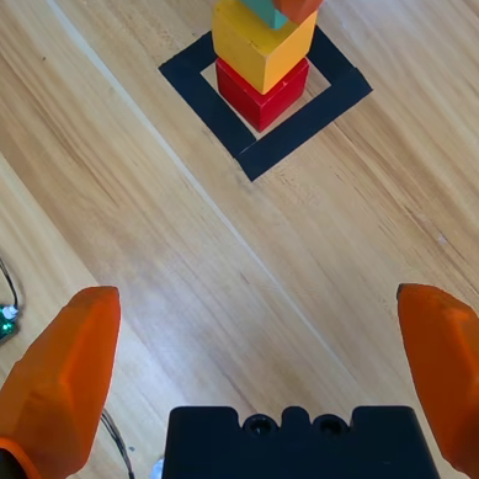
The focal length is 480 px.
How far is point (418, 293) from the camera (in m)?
0.133
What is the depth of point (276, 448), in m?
0.077
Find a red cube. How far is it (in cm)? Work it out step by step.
Position in the image: (260, 110)
Endpoints: (222, 94), (301, 94)
Apparent size = 301 - 222 = 79 px
Physical size ≈ 5.1 cm
Distance from the camera = focal length × physical size / apparent size = 480 × 5.1 / 79 = 31.0 cm
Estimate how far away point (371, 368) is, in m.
0.303
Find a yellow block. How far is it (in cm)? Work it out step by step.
Position in the image: (262, 54)
Endpoints: (213, 35), (305, 55)
Apparent size = √((305 - 213)² + (55 - 35)²) = 94 px
Physical size ≈ 5.2 cm
Distance from the camera = focal length × physical size / apparent size = 480 × 5.2 / 94 = 26.6 cm
